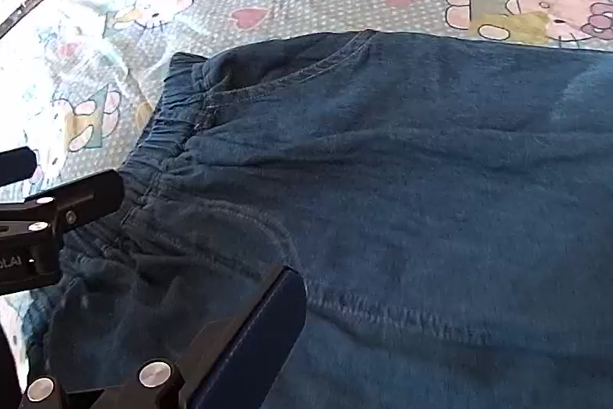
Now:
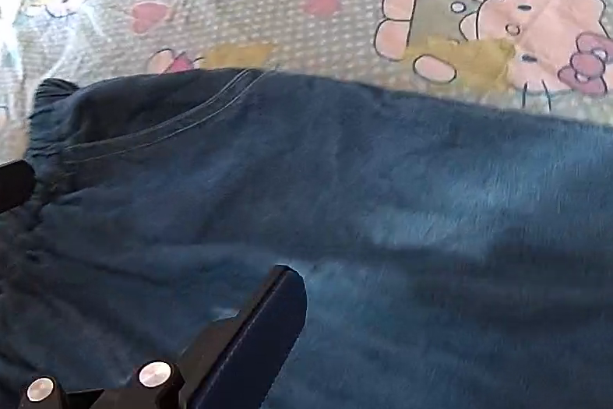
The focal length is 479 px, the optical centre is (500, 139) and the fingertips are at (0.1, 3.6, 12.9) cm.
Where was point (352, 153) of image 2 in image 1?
[448, 79]
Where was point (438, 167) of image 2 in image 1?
[511, 81]
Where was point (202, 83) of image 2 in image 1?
[329, 42]
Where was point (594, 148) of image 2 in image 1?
out of view
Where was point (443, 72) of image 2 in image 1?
[500, 33]
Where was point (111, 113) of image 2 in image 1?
[248, 69]
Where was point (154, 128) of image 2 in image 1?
[288, 77]
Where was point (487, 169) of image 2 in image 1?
[544, 78]
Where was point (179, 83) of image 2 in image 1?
[309, 43]
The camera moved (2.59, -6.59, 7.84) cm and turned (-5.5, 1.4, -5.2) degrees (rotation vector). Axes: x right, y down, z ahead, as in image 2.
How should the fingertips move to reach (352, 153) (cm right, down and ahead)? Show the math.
Same point in image 1: (448, 79)
Lens distortion: small
Corrected for the turn = (448, 79) rotated by (5.5, -1.4, 5.2) degrees = (443, 26)
Disparity in y = 26 - 153 = -127 px
Pixels from centre = 26 - 139 = -113 px
Depth = (focal length · move down - pixels from centre · move ahead) / disparity = (479 · (-6.59) - (-113) · 7.84) / (-127) = (-3156.61 - (-885.92)) / (-127) = -2270.69 / (-127) = 17.9 cm
Right of the camera ≈ -5.7 cm
Down from the camera ≈ 0.5 cm
From the fingertips = (right, down, depth) - fingertips = (-5.7, 0.5, 17.9) - (0.1, 3.6, 12.9) = (-5.8, -3.1, 5.0) cm
Would closing now pinch that exact spot? no
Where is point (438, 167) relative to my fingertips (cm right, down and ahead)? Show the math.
Same point in image 1: (511, 81)
Lens distortion: small
Corrected for the turn = (511, 81) rotated by (5.5, -1.4, 5.2) degrees = (507, 34)
Disparity in y = 34 - 167 = -133 px
Pixels from centre = 34 - 139 = -105 px
Depth = (focal length · move down - pixels from centre · move ahead) / disparity = (479 · (-6.59) - (-105) · 7.84) / (-133) = (-3156.61 - (-823.2)) / (-133) = -2333.41 / (-133) = 17.5 cm
Right of the camera = (x - centre x) · depth / focal length = (438 - 500) · 17.5 / 479 = -2.3 cm
Down from the camera = (y - centre y) · depth / focal length = (167 - 139) · 17.5 / 479 = 1.0 cm
From the fingertips = (right, down, depth) - fingertips = (-2.3, 1.0, 17.5) - (0.1, 3.6, 12.9) = (-2.4, -2.6, 4.6) cm
Would closing now pinch that exact spot? no
